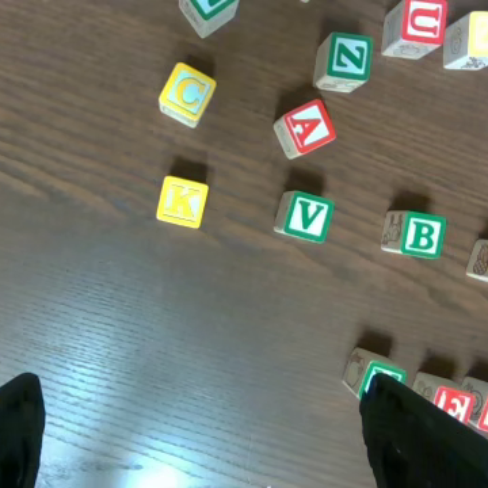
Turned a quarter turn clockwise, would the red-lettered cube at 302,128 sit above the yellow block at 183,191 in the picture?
no
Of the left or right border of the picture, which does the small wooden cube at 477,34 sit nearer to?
right
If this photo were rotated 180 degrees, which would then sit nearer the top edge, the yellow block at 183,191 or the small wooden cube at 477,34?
the yellow block
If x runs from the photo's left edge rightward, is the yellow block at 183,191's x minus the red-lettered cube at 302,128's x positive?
no
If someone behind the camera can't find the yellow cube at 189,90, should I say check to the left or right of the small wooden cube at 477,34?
left
